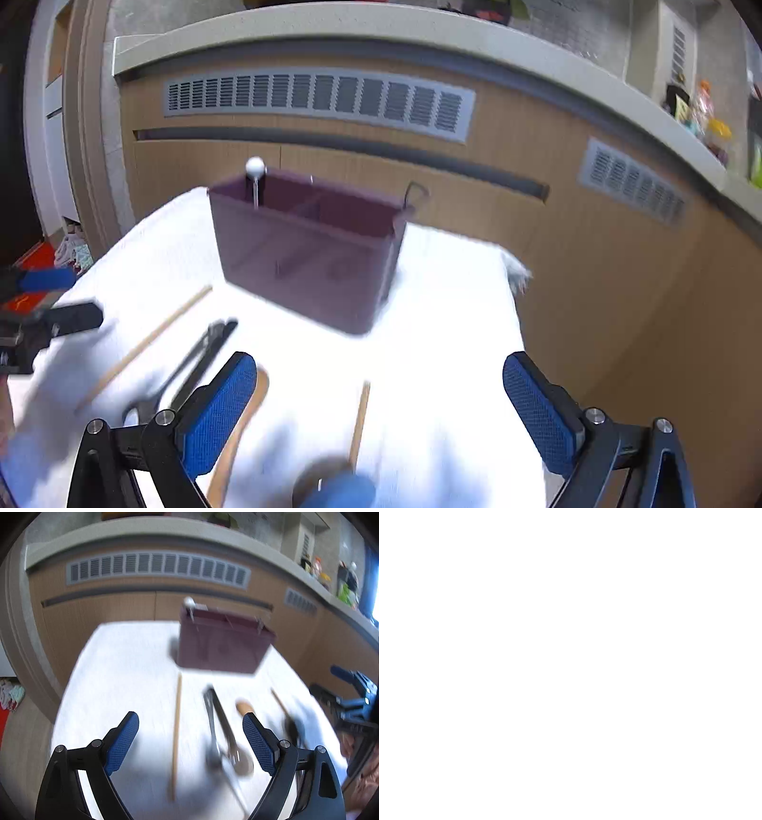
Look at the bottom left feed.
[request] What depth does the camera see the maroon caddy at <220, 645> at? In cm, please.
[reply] 25 cm.
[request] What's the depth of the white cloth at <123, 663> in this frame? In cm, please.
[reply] 26 cm.
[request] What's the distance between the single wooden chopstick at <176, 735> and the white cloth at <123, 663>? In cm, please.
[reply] 17 cm.
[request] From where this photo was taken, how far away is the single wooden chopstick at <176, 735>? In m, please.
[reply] 0.18 m.
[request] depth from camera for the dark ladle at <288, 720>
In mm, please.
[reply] 219 mm.
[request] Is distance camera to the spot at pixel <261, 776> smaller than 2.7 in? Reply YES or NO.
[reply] NO.
